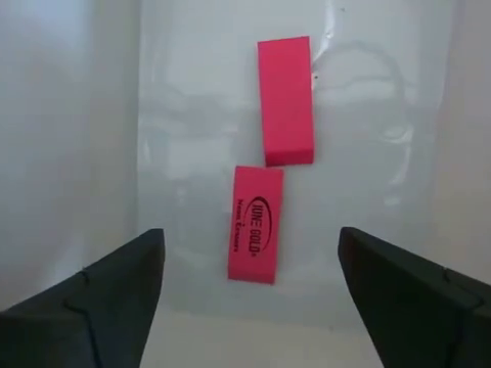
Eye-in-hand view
Input: Compute the lateral displacement of the red eraser at x=258, y=182 from the center of the fingertips. Report lengths in millimetres. Format: JSON Use signs: + is right.
Output: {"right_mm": 4}
Input: From the fingertips, how far forward (along the gripper axis) is the red eraser at x=258, y=182 (millimetres)? Format: JSON
Output: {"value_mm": 35}
